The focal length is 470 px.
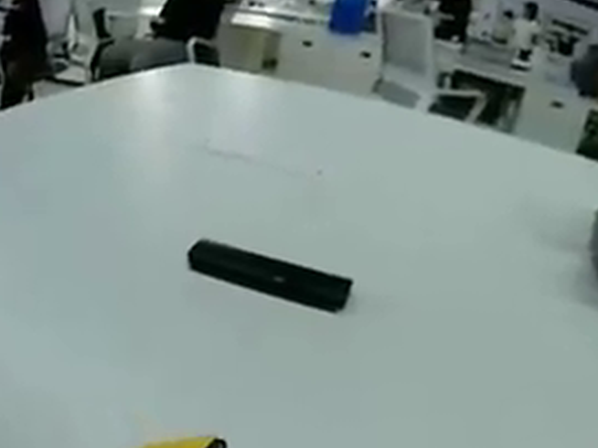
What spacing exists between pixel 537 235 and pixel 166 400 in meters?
0.489

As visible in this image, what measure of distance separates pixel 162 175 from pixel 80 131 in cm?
25.5

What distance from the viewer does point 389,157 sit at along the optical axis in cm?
75.5

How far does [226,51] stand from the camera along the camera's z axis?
2986 mm

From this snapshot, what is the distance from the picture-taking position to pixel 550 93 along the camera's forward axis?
7.509ft

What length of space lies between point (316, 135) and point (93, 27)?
2.739 meters

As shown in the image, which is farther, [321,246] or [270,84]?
[270,84]

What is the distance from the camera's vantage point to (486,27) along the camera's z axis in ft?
13.735

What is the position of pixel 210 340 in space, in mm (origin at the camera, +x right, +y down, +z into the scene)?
(-70, 86, 340)

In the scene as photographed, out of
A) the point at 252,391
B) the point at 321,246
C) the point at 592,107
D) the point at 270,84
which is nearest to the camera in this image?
the point at 252,391

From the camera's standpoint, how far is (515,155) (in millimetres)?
876

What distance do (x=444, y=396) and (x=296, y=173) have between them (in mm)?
406

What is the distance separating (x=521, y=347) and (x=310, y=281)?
191 mm

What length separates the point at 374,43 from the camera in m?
2.725

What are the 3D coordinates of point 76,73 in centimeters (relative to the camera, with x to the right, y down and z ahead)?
(-147.0, -89.5, 260.3)

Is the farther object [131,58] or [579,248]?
[131,58]

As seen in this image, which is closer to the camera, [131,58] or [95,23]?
[131,58]

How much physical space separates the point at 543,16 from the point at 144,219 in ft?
16.519

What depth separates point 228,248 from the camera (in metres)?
0.437

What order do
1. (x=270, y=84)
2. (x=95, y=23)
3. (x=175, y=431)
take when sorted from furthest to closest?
(x=95, y=23), (x=270, y=84), (x=175, y=431)

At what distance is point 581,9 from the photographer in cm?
390.3

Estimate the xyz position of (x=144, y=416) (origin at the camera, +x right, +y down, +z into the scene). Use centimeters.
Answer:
(-10.6, 11.8, 27.1)

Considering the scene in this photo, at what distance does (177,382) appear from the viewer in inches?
11.81
